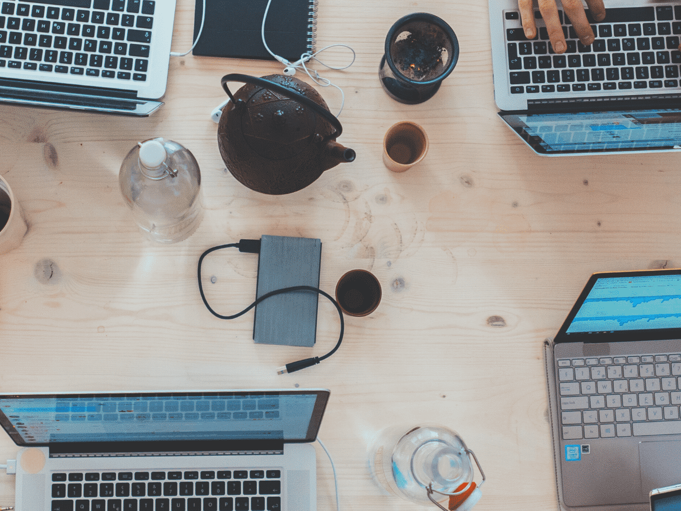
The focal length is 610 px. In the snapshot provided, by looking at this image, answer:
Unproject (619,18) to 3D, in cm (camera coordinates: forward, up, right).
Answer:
(101, 37, 43)

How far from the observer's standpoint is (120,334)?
92 centimetres

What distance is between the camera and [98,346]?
911 mm

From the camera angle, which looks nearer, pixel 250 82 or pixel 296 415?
pixel 250 82

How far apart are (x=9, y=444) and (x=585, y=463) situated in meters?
0.87

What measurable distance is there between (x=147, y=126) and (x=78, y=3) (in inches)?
8.1

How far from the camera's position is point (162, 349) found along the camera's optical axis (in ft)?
3.03

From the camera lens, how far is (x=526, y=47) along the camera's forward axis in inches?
39.4

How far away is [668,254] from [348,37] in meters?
0.62

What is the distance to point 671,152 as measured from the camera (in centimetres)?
108

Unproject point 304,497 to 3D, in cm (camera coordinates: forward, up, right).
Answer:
(87, -34, -5)

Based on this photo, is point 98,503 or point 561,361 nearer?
point 98,503

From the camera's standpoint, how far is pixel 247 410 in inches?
31.5

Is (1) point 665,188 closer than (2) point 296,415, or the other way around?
(2) point 296,415

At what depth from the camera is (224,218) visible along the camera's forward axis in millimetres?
953

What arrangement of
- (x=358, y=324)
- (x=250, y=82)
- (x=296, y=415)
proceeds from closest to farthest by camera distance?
(x=250, y=82), (x=296, y=415), (x=358, y=324)

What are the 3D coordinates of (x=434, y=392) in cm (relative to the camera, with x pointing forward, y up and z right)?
(97, -21, 14)

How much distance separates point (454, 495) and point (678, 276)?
43 cm

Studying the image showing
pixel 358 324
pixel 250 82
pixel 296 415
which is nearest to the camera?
pixel 250 82

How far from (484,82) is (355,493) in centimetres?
68

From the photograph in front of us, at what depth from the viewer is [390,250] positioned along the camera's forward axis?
986mm

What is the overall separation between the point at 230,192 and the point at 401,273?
0.98 feet

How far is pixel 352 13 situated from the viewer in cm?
103
